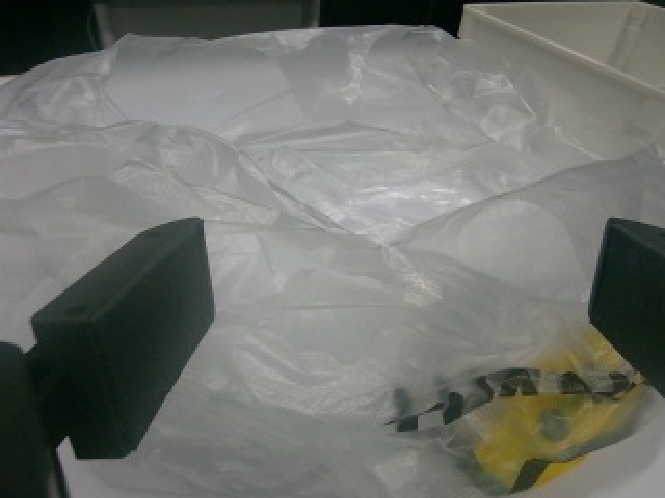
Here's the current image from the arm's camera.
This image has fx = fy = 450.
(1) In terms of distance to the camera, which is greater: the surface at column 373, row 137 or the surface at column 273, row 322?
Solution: the surface at column 373, row 137
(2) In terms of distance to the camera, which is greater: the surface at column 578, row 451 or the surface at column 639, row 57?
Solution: the surface at column 639, row 57
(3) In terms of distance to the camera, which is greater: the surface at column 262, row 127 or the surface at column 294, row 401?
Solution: the surface at column 262, row 127
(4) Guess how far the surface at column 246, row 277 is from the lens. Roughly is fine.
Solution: roughly 13 centimetres
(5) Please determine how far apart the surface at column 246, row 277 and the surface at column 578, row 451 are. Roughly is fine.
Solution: roughly 13 centimetres
